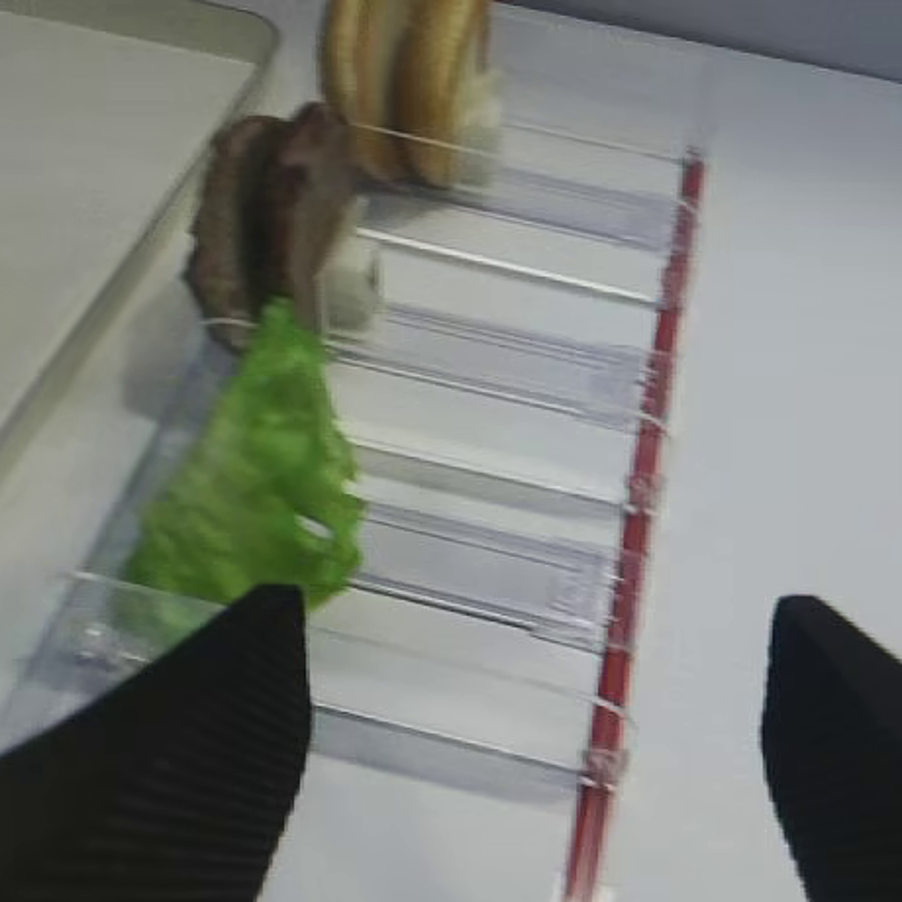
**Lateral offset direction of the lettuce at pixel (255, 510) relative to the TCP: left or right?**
left

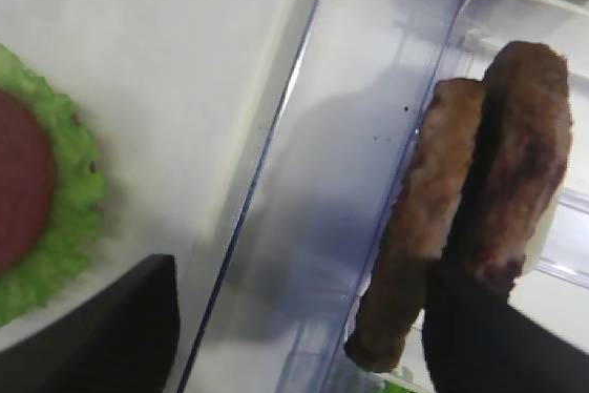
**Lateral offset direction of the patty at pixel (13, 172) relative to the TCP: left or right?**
left

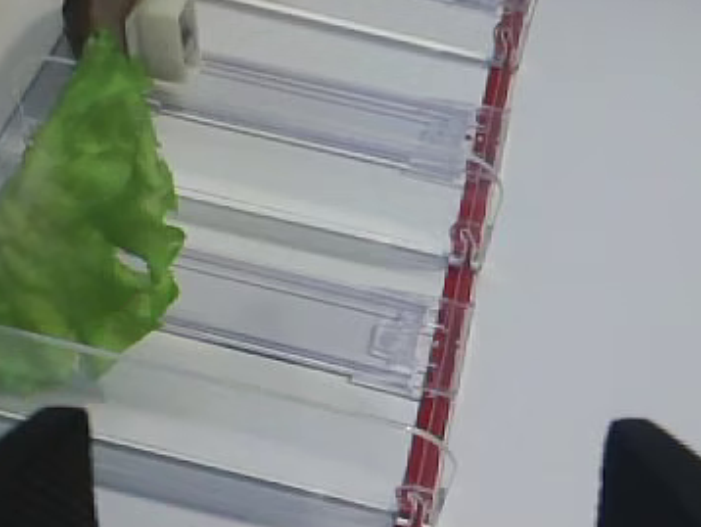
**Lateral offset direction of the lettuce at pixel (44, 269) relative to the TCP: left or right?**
left

